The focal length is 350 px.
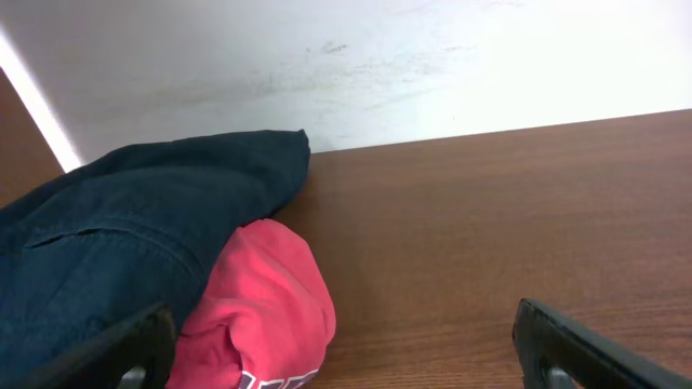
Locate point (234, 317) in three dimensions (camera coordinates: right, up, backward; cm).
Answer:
(-6.4, -6.9, -19.7)

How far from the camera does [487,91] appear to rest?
569 mm

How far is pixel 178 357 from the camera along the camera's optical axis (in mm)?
188

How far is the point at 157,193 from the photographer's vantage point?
0.245 metres

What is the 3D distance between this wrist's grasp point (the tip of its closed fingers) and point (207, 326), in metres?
0.133

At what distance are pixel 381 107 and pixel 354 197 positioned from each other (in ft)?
0.633

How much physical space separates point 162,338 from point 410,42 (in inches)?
21.27

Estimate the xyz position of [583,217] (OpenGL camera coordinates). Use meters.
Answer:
(0.255, -0.024, -0.375)

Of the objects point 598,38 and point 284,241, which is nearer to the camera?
point 284,241

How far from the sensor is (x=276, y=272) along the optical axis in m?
0.240

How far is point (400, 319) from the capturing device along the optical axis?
0.295 metres

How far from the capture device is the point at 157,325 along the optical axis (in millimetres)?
87

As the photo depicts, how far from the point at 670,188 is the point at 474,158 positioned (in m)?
0.227

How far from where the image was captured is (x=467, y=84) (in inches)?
22.22

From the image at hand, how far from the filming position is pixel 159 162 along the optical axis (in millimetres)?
337

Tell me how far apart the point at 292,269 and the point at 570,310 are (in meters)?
0.228

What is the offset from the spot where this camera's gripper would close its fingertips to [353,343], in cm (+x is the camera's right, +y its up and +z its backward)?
(0.6, -8.5, -18.7)

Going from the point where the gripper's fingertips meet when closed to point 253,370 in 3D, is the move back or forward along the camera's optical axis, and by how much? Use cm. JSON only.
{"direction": "forward", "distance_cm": 8.8}

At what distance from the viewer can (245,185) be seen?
1.094 ft

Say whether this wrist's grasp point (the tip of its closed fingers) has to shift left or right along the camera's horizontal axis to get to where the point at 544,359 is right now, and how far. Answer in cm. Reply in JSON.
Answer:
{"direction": "right", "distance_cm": 4.7}

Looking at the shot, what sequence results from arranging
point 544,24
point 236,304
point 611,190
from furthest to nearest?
point 544,24
point 611,190
point 236,304

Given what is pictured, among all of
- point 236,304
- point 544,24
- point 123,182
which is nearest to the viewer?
point 236,304

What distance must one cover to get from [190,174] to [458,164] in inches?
14.52

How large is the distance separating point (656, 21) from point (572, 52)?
0.375 feet

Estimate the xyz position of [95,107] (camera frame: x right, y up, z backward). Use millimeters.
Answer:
(-437, 152, -603)

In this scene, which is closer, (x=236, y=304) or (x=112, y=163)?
(x=236, y=304)

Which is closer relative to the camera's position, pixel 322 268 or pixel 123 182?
pixel 123 182
